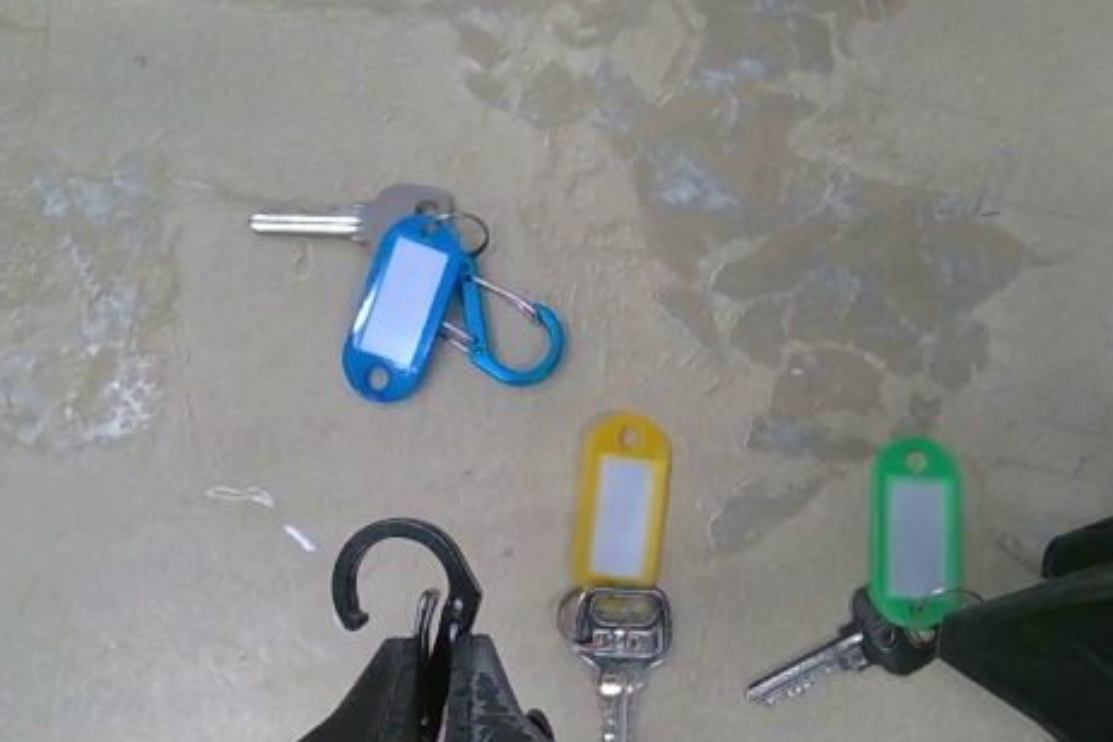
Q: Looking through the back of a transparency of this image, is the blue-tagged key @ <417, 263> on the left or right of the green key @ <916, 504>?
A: right
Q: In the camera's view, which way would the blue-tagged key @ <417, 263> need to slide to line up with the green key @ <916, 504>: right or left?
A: right
